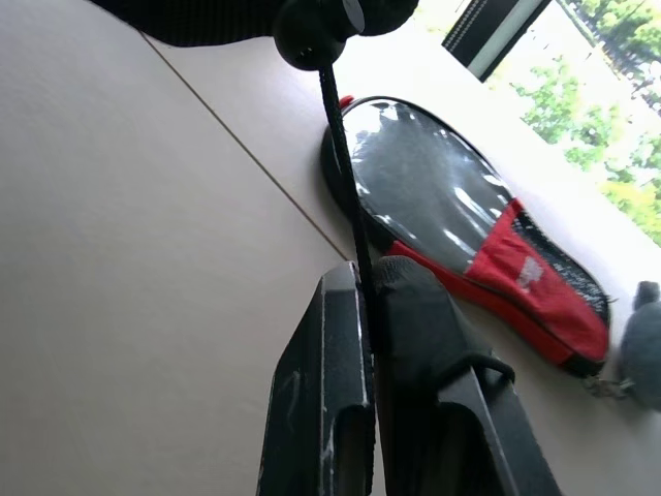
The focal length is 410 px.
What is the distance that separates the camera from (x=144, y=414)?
15.2 centimetres

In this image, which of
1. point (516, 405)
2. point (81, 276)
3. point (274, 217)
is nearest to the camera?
point (516, 405)

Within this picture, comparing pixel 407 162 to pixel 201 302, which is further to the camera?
pixel 407 162

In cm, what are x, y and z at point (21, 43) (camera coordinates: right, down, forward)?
(-17.1, -11.6, 22.6)

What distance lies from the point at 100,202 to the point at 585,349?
1.000ft

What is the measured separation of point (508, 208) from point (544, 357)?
0.120m

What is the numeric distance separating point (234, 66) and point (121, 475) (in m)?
0.266

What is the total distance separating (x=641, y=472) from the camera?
255 millimetres

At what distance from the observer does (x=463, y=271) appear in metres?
0.268

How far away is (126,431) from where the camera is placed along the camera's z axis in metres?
0.147

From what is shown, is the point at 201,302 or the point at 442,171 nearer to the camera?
the point at 201,302

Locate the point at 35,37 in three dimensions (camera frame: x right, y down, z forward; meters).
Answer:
(-0.169, -0.123, 0.234)

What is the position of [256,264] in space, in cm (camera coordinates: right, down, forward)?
(-3.6, 0.8, 21.3)

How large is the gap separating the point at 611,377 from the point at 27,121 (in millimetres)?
397

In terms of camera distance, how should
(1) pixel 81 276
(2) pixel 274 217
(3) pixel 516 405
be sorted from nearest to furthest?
(3) pixel 516 405 → (1) pixel 81 276 → (2) pixel 274 217

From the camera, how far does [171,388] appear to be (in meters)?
0.162

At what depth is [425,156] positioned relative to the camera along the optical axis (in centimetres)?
31.0

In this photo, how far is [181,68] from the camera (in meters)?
0.273

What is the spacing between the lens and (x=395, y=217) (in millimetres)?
264

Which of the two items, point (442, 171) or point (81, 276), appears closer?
point (81, 276)

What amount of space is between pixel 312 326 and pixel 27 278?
0.494ft

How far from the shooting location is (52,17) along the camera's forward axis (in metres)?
0.248
